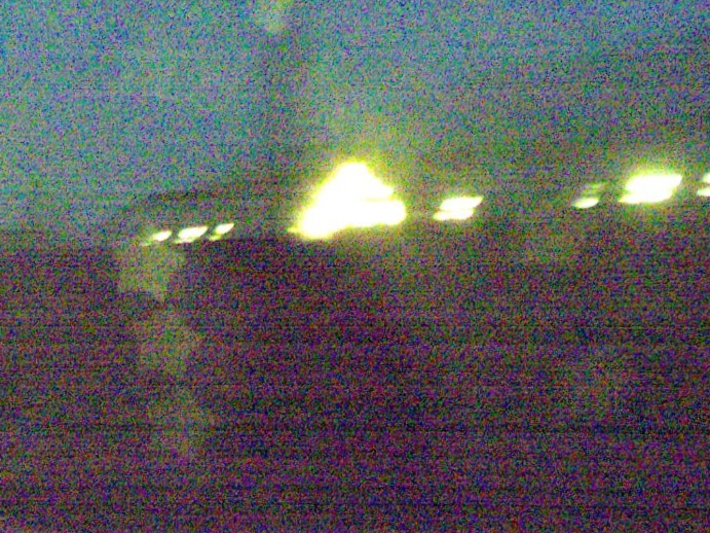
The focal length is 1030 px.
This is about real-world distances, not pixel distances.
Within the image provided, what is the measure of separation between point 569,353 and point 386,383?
4.90 feet

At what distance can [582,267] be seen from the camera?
7057 millimetres

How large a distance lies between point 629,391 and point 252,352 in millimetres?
3228

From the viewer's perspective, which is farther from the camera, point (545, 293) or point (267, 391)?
point (267, 391)

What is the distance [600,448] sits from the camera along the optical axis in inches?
229

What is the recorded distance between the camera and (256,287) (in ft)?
28.5

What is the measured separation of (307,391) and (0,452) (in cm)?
327

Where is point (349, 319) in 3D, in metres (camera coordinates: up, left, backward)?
(-0.41, 0.06, -8.14)

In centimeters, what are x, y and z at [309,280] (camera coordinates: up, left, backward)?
(-11, 39, -839)

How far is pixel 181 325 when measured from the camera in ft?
30.2

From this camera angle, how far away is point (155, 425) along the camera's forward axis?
793 cm

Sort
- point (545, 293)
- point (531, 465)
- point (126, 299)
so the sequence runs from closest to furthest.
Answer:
point (531, 465) < point (545, 293) < point (126, 299)

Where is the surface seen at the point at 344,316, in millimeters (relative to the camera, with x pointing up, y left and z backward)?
(-389, 100, -8159)

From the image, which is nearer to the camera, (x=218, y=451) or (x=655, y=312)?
(x=655, y=312)

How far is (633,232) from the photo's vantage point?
22.5ft

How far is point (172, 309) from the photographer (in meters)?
9.28

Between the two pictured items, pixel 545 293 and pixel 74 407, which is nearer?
pixel 545 293

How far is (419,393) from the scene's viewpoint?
7.78m

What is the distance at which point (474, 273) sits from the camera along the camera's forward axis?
7.53 metres

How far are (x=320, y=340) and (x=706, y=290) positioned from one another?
301 cm

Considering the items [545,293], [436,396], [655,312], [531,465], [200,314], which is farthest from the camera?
[200,314]

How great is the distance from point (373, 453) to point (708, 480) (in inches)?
81.2

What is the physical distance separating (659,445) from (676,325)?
3.80ft
